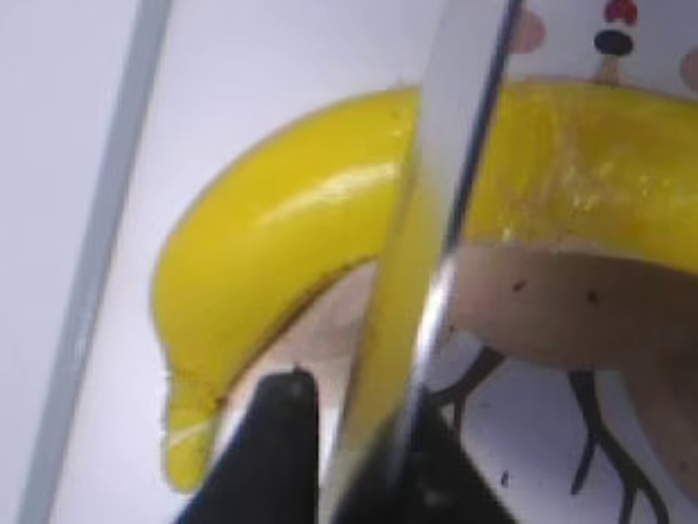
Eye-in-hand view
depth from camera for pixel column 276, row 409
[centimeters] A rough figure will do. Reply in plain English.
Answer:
The camera sees pixel column 276, row 409 at a depth of 11 cm.
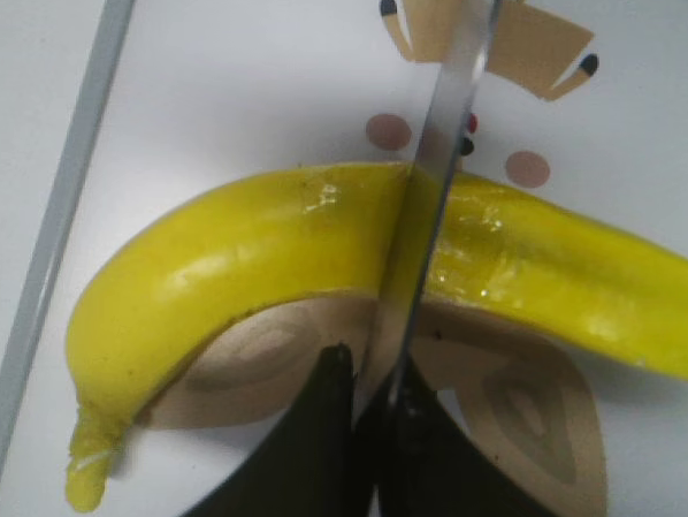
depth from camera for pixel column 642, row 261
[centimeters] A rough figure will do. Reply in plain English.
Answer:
The camera sees pixel column 642, row 261 at a depth of 13 cm.
